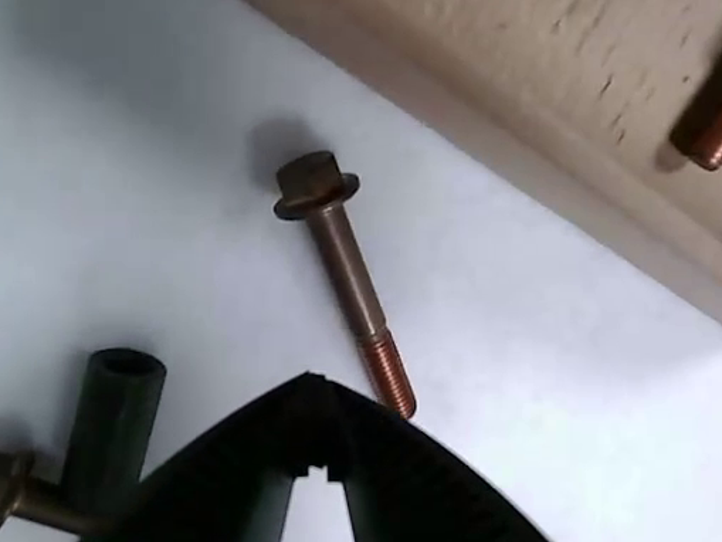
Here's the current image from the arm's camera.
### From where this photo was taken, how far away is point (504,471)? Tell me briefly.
Looking through the camera, point (504,471) is about 0.200 metres away.

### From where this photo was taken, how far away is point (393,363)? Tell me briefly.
Looking through the camera, point (393,363) is about 0.169 metres away.

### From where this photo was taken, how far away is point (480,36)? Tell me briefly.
Looking through the camera, point (480,36) is about 0.159 metres away.

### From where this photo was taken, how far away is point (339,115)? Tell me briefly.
Looking through the camera, point (339,115) is about 0.160 metres away.

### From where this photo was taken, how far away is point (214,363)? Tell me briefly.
Looking through the camera, point (214,363) is about 0.168 metres away.

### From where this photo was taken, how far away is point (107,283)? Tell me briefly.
Looking through the camera, point (107,283) is about 0.156 metres away.

